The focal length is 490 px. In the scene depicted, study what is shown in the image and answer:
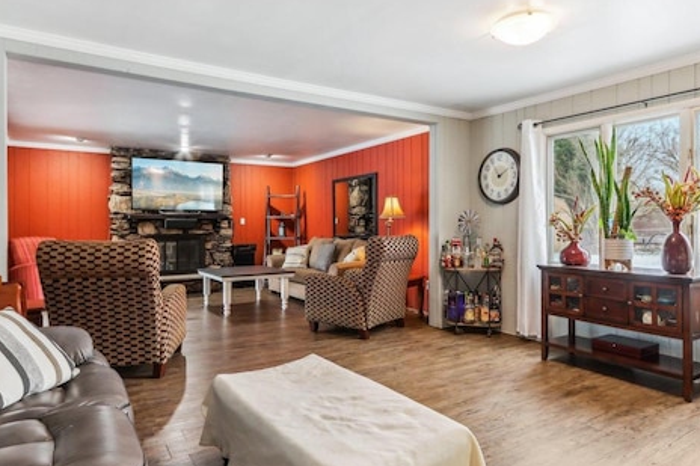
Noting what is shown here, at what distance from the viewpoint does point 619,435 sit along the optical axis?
2544mm

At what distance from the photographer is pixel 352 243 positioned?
693 centimetres

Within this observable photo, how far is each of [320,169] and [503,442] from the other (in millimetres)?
6888

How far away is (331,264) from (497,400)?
4.12 m

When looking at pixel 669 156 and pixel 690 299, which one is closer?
pixel 690 299

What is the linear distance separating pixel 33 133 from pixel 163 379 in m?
5.04

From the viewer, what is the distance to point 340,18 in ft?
9.69

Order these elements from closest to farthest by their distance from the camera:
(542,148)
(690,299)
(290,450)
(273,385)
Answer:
(290,450) → (273,385) → (690,299) → (542,148)

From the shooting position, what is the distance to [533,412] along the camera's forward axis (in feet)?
9.43

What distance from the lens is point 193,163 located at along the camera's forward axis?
8508 mm

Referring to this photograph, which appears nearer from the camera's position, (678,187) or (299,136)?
(678,187)

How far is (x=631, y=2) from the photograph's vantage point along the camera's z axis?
2603mm

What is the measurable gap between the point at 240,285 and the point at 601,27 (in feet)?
24.1

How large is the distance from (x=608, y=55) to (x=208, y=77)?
306 cm

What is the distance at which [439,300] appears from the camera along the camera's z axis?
209 inches

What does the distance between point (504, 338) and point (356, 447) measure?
11.6ft

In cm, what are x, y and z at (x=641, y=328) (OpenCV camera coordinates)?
(204, 66, 329)

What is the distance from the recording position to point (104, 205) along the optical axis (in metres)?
8.25

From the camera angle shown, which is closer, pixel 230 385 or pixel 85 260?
pixel 230 385

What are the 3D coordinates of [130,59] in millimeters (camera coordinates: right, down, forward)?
(-1565, -1249, 3566)

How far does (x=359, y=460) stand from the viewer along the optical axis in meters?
1.54

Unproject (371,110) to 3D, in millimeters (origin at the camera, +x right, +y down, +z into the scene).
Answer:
(225, -1208, 4753)

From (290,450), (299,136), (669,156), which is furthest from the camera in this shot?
(299,136)
